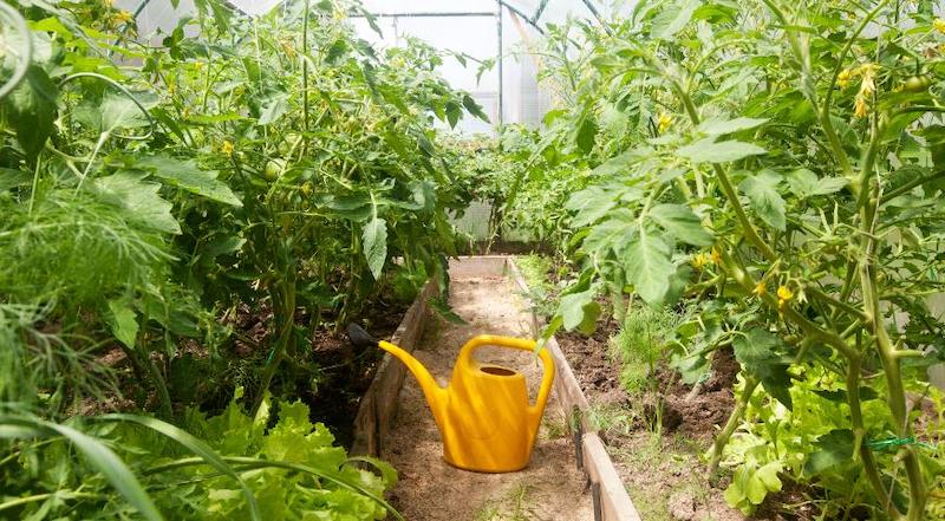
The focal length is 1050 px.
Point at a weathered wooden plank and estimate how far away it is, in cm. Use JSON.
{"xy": [389, 379], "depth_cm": 287.2}
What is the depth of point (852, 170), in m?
1.633
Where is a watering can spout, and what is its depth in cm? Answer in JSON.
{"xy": [410, 363], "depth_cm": 254.2}
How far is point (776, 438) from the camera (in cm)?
205.0
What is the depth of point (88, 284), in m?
1.311
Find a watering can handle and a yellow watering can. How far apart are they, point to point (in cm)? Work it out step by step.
Watering can handle: pixel (522, 347), depth ≈ 249.5 cm
Yellow watering can: pixel (480, 404), depth ≈ 253.2 cm
Difference in the image plane ≈ 17.2 cm
Depth difference = 253.2 − 249.5 = 3.7 cm
Straight-line distance = √(difference in the image plane² + depth difference²) = √(17.2² + 3.7²) = 17.6 cm
